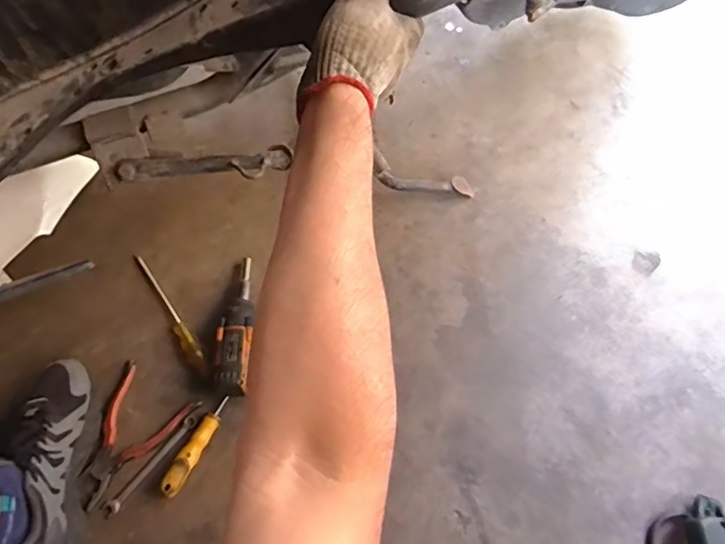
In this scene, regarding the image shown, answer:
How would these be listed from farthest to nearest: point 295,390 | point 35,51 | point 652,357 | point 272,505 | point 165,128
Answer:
point 652,357 > point 165,128 > point 35,51 > point 295,390 > point 272,505

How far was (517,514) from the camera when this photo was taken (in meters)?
0.69

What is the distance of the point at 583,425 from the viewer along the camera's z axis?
2.453 ft

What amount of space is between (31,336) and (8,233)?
0.16m

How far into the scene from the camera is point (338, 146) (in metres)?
0.32

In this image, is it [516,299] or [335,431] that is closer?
[335,431]

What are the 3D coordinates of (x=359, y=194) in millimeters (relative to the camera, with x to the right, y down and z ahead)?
(-2, -49, 320)

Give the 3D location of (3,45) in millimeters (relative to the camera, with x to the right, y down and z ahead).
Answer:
(-339, -214, 475)

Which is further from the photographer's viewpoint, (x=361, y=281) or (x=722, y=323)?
(x=722, y=323)

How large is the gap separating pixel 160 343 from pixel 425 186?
486mm

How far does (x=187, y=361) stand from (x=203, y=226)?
9.03 inches

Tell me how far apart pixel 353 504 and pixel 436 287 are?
1.927 ft

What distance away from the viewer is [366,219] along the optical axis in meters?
0.32

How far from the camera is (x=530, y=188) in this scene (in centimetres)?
88.6

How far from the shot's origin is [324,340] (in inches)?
10.87

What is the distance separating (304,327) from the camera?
0.28 metres

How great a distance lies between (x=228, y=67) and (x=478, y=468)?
24.93 inches

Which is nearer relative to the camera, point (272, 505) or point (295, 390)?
point (272, 505)

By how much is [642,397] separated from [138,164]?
2.615 feet

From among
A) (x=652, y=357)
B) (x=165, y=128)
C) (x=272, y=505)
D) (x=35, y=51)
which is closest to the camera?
(x=272, y=505)

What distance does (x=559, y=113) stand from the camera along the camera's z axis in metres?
0.95

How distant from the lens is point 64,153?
64.4 centimetres

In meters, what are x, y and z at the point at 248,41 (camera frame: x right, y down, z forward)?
(-0.100, -0.202, 0.442)
